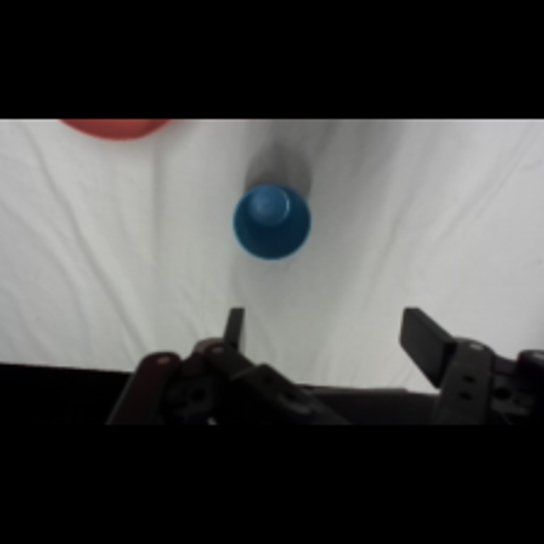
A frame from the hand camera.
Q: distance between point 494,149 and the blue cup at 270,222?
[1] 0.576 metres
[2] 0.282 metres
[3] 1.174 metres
2
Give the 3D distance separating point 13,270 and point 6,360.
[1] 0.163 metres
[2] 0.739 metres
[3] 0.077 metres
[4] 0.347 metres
1
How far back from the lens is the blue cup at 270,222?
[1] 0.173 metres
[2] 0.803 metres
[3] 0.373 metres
3
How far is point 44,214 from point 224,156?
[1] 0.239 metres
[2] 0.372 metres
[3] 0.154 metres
1
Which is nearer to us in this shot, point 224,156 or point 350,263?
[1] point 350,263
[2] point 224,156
2
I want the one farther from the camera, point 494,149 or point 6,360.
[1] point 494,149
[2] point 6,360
2
